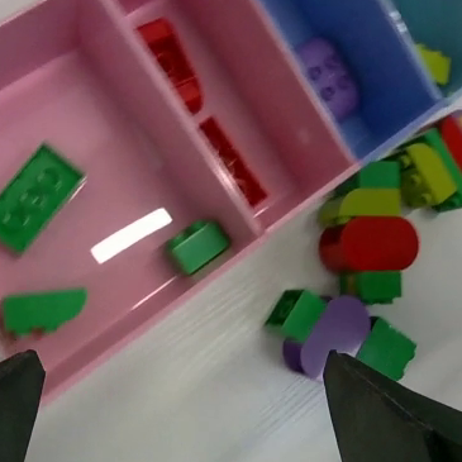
For the green brick at (389, 351) to have a larger x coordinate than the lime-green lego at (42, 312), which way must the x-axis increase across the image: right or left?
A: right B: left

A

With pixel x increasing to the right, is the green block at (42, 186)'s x-coordinate minus the image centre's x negative or positive?
A: positive B: negative

B

To bring the green block at (42, 186) to the middle of the view, should the viewport pan right or left?
A: right B: left

B

From the camera's view, which side of the green brick at (389, 351) should you push, left or right, to slide it toward the lime-green lego at (42, 312)?
A: left B: right

B

